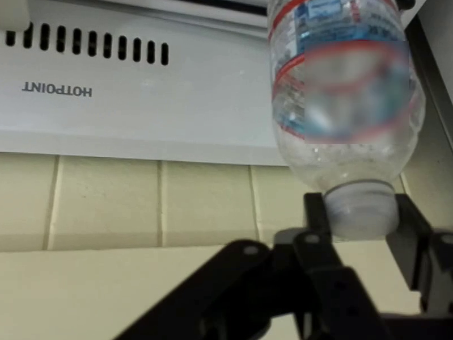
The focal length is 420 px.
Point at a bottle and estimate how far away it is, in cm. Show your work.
Location: (347, 95)
Endpoints: (272, 108), (425, 99)
Size in pixels = √((425 − 272)² + (108 − 99)²) = 153 px
True size ≈ 6.4 cm
Depth = focal length × true size / size in pixels = 420 × 6.4 / 153 = 17.6 cm
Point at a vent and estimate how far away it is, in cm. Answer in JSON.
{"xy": [85, 40], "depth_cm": 32.2}
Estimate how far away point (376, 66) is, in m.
0.165
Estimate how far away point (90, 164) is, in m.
0.357
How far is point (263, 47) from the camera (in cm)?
38.3
